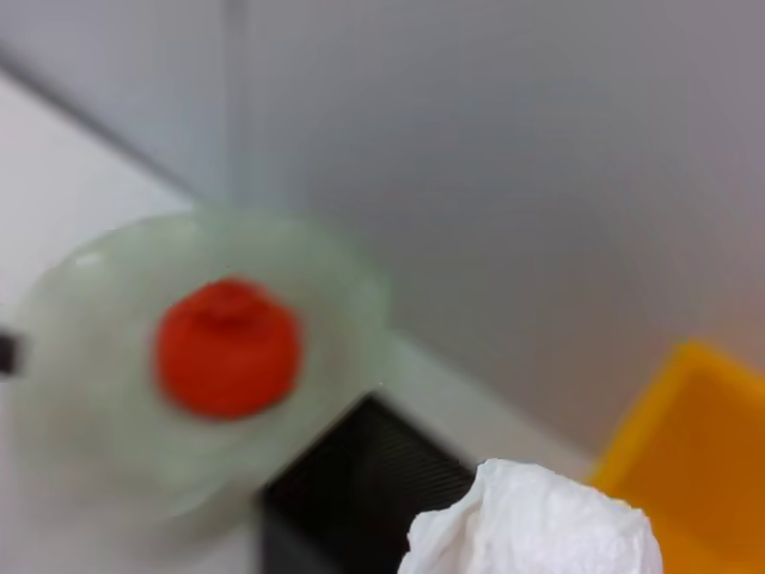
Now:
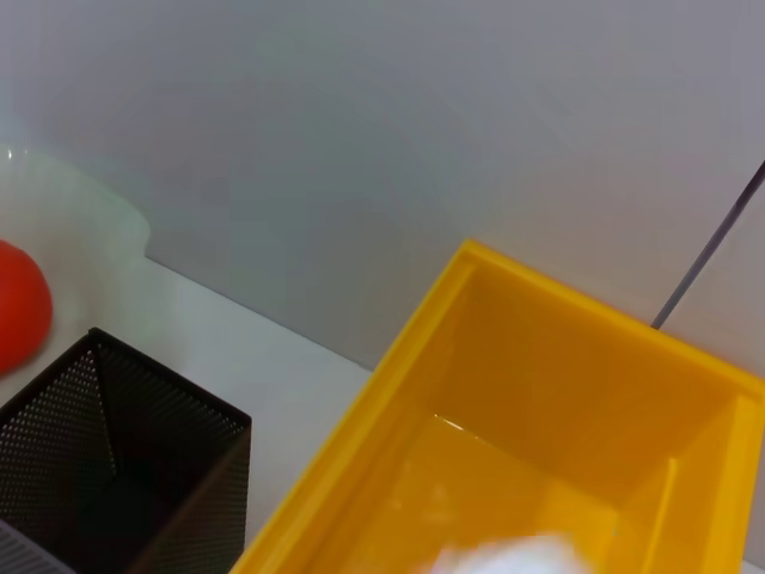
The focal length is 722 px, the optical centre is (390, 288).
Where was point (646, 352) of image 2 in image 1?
out of view
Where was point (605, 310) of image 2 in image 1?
out of view
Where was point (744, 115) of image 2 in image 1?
out of view
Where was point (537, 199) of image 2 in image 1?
out of view
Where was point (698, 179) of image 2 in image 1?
out of view
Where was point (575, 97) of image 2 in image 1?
out of view
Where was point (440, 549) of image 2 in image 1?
out of view
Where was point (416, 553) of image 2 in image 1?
out of view
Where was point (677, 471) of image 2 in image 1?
out of view
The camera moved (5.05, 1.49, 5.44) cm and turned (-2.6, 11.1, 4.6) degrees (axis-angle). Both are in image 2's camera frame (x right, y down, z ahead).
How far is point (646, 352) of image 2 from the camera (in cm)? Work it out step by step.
Match in image 1: out of view, so can't triangulate
Depth: about 30.6 cm
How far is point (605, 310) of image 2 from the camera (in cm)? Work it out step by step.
Match in image 1: out of view, so can't triangulate
Depth: about 30.9 cm
